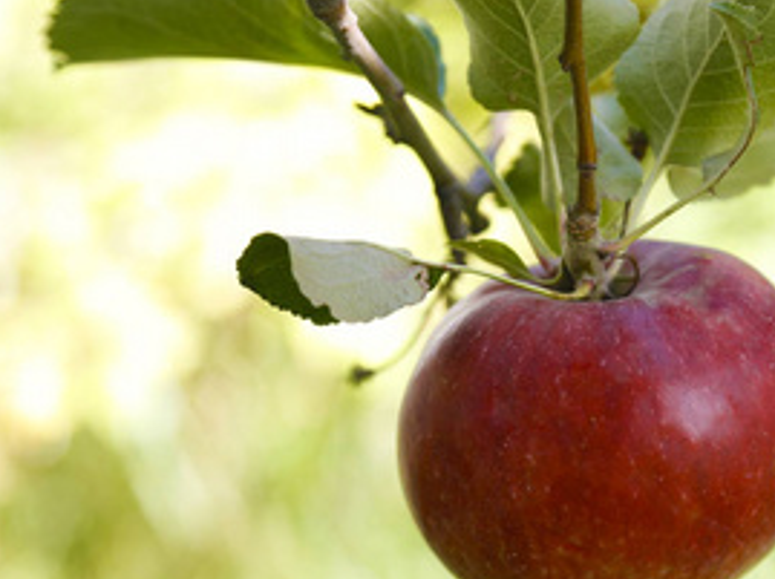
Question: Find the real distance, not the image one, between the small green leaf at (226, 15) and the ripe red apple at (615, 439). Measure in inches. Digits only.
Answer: 4.2

